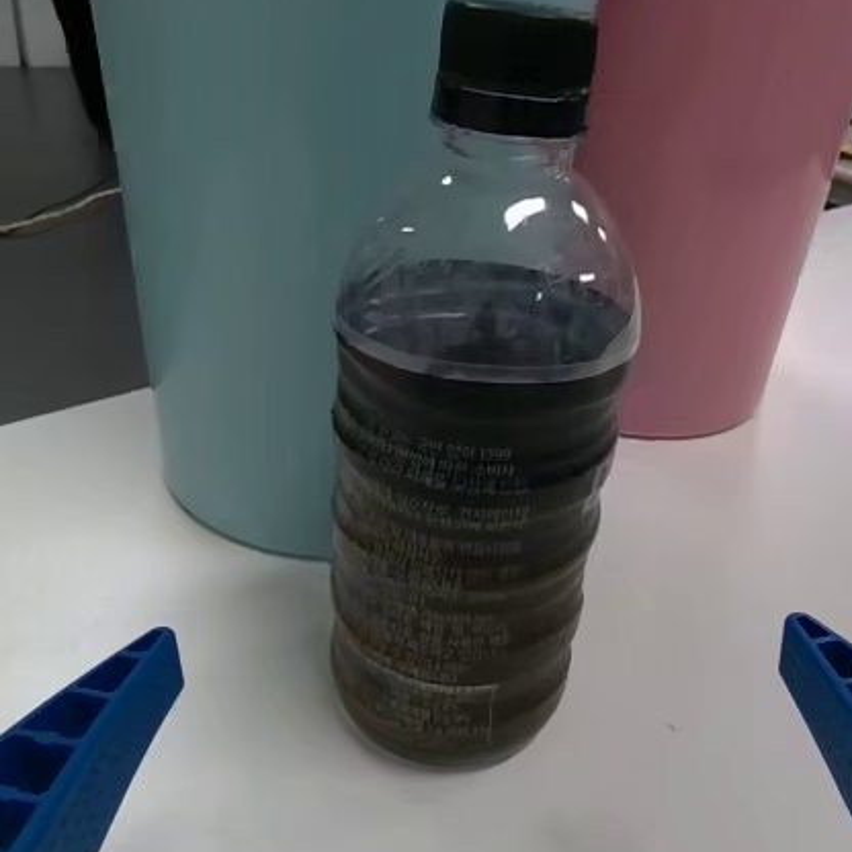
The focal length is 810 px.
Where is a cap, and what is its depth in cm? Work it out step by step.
Location: (490, 66)
Opposite edges: (442, 60), (590, 79)
Span in pixels = sqrt((590 - 442)^2 + (79 - 60)^2) = 149 px
True span ≈ 2.8 cm
Depth = focal length * true span / span in pixels = 810 * 2.8 / 149 = 15.2 cm
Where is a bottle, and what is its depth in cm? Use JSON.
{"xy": [482, 357], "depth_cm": 15.5}
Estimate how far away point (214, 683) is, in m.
0.24
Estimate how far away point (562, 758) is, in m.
0.22
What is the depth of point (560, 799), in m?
0.21
